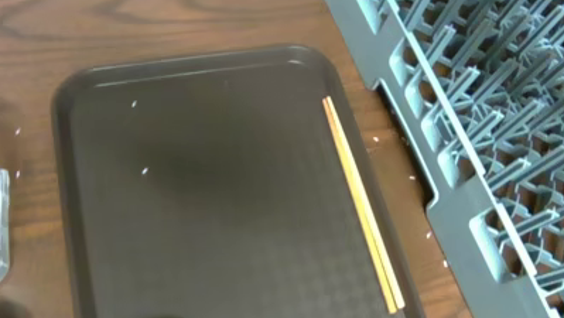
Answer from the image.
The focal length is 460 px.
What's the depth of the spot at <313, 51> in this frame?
Around 54.2 cm.
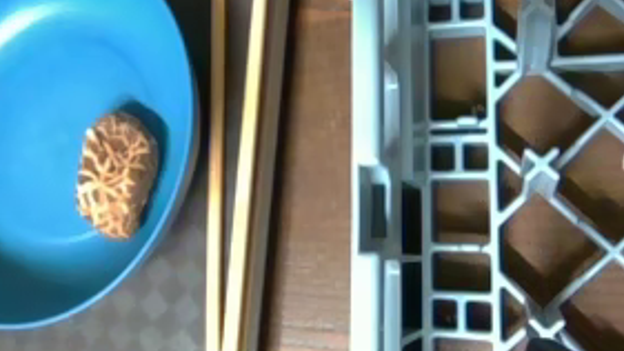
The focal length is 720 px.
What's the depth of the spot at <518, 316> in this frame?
Around 31.8 cm.
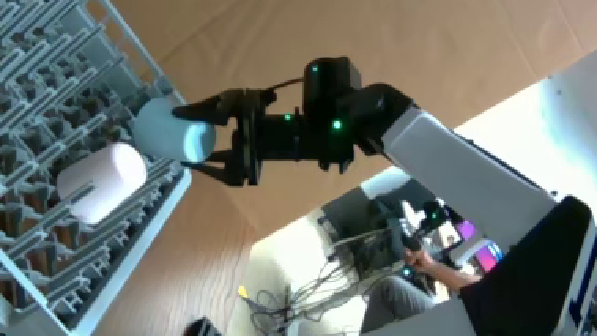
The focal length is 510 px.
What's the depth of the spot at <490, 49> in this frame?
Around 90.3 cm.
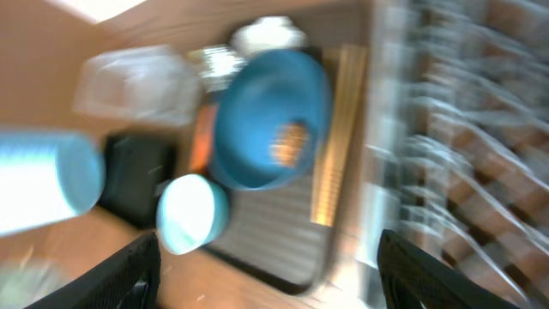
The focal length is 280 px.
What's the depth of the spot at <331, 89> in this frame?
Around 38.9 cm.
